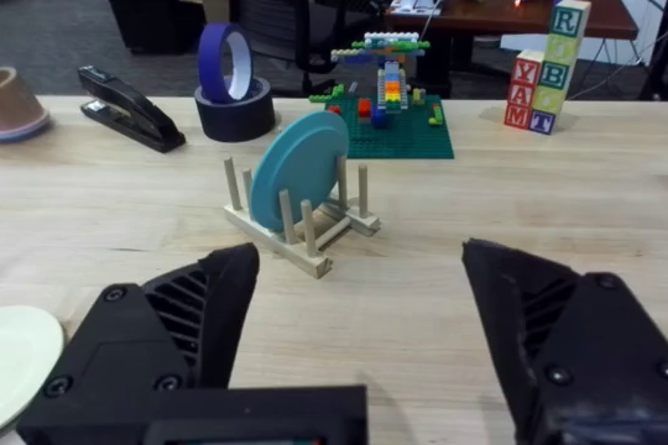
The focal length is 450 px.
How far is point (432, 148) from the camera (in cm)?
53.0
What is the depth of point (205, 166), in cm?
51.7
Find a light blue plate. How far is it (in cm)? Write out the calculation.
Position in the image: (296, 168)
Endpoints: (265, 227), (333, 112)
Size in pixels = sqrt((333 - 265)^2 + (227 - 112)^2) = 134 px
Actual size: about 11.0 cm
Depth = focal length * actual size / size in pixels = 450 * 11.0 / 134 = 36.9 cm
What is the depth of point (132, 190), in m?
0.483
